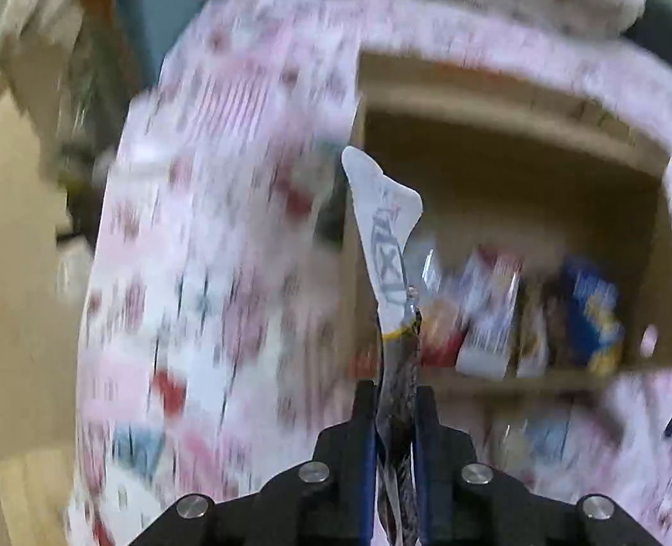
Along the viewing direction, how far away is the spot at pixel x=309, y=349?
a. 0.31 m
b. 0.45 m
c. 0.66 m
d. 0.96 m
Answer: a
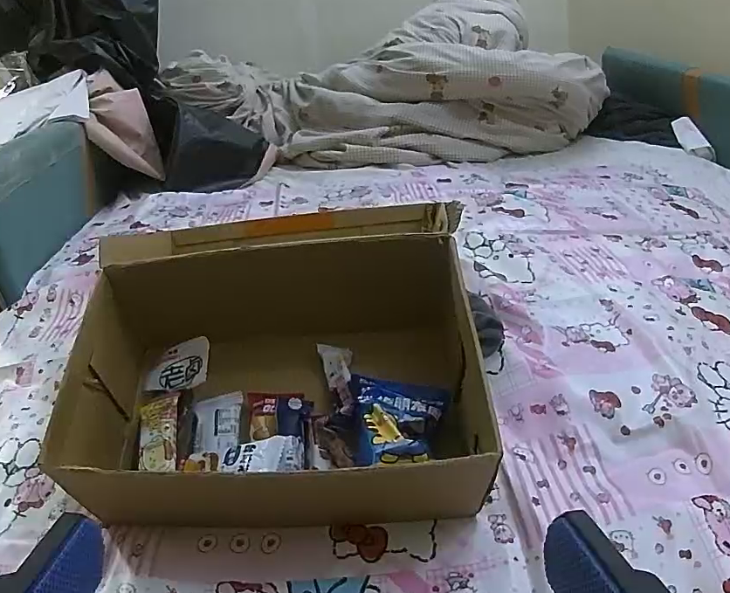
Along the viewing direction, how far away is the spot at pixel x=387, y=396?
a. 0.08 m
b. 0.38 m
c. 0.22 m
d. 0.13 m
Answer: b
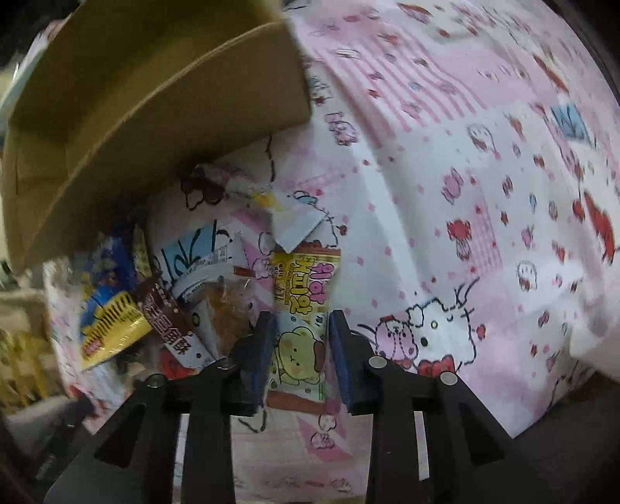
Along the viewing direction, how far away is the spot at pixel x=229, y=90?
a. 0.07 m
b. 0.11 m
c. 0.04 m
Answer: a
